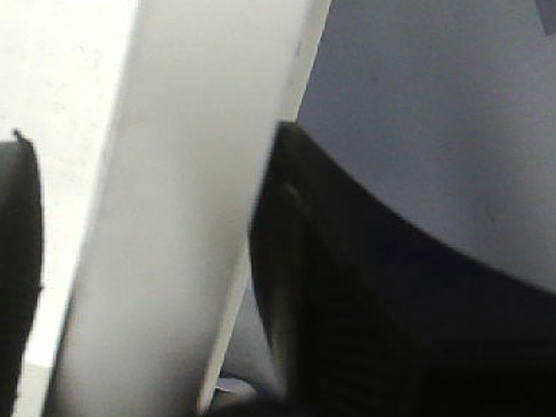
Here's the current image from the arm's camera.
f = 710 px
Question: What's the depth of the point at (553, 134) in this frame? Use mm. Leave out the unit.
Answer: 936

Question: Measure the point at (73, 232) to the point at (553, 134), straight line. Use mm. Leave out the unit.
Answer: 797

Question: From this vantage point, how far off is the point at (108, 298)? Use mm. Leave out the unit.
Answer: 94

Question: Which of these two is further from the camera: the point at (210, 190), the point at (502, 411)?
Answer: point at (210, 190)

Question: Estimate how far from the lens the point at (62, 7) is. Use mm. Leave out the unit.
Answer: 263

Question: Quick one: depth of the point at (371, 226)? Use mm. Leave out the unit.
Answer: 88

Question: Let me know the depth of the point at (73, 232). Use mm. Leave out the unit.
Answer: 287

